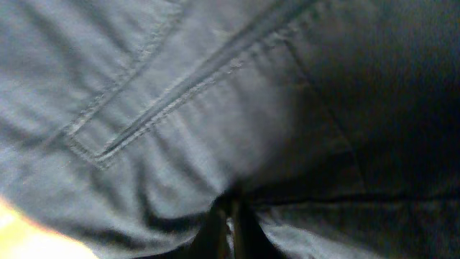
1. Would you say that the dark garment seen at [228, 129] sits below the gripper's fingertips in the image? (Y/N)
N.
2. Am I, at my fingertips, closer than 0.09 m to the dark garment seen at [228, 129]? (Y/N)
Y.
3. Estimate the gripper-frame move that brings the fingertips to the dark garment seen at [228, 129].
Right 0.001 m, up 0.030 m, forward 0.018 m.
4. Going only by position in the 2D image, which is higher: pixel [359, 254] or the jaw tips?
The jaw tips.
